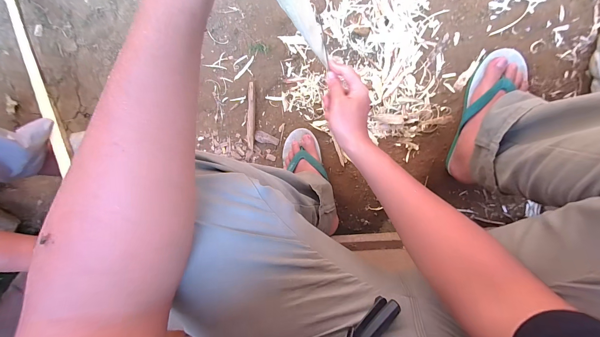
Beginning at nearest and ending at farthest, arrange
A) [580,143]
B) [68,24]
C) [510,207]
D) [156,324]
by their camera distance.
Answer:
[156,324] < [580,143] < [510,207] < [68,24]

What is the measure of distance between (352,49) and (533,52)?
348mm

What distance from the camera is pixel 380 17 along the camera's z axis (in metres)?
0.55

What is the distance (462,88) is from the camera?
1.802 feet

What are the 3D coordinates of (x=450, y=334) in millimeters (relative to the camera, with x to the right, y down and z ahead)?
(180, 200, 315)

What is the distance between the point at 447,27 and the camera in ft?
1.74

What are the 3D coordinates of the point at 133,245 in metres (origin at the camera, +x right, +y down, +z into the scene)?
(-0.114, 0.053, 0.180)

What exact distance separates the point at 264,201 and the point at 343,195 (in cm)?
40.3

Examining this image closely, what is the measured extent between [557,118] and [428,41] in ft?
0.93

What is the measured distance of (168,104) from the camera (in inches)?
7.13

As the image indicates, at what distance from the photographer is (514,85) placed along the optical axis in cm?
49.7

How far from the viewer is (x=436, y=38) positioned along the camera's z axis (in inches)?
21.24

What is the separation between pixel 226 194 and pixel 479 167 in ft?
1.46

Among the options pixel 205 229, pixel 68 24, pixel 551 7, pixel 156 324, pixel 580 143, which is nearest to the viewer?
pixel 156 324

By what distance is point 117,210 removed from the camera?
17.2 cm

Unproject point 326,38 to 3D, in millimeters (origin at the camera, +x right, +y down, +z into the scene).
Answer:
(60, -293, 590)

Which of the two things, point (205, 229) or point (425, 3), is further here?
point (425, 3)

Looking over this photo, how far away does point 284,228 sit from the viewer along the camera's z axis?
30.7 cm

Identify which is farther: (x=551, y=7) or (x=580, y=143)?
(x=551, y=7)

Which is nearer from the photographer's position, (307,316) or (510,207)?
(307,316)

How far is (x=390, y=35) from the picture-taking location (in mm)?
548

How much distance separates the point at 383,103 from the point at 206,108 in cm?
46.3

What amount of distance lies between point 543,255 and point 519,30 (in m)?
0.46
